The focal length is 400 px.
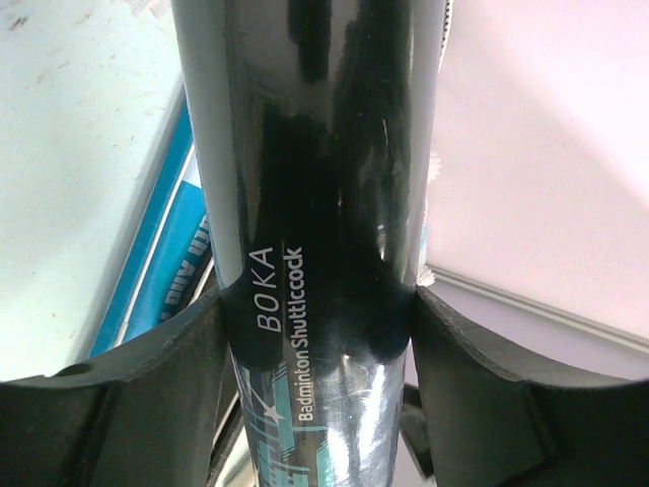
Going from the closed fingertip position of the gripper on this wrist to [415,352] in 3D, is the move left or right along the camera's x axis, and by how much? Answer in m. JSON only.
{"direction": "right", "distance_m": 0.032}

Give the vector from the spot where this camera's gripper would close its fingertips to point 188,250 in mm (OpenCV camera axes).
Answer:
(-95, -15, 124)

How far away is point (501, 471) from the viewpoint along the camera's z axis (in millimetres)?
73

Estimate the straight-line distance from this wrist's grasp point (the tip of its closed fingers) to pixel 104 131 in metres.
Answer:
0.15

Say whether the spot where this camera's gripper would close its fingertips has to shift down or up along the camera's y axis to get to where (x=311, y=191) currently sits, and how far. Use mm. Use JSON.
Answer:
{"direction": "up", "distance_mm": 31}

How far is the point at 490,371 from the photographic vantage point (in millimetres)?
75

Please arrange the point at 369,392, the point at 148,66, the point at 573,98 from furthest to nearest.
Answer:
the point at 573,98 → the point at 148,66 → the point at 369,392

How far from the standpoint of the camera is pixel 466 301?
3.520ft

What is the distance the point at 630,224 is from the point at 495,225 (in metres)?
0.23

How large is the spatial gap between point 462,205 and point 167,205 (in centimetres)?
71.2

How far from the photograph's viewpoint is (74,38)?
0.603 feet

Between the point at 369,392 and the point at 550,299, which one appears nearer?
the point at 369,392

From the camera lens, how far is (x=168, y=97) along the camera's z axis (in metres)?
0.24

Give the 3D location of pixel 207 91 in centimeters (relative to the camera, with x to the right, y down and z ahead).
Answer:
(-2.8, -3.5, 9.0)

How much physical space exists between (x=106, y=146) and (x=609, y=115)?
0.61m

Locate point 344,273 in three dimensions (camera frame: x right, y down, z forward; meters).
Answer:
(0.004, 0.007, 0.105)

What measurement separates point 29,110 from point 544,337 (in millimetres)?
1087

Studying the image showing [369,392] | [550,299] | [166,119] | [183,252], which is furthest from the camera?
[550,299]

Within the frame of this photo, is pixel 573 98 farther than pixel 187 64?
Yes

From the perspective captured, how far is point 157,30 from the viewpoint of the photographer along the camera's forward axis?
0.712ft

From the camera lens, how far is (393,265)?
0.11 metres

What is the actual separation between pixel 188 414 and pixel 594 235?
32.30 inches

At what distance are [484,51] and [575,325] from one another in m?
0.73

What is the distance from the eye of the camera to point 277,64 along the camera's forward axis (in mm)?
81

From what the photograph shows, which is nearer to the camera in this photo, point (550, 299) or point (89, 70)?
point (89, 70)

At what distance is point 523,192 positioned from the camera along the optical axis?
72.5 centimetres

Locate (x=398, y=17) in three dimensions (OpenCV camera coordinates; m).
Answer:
(0.014, -0.047, 0.081)
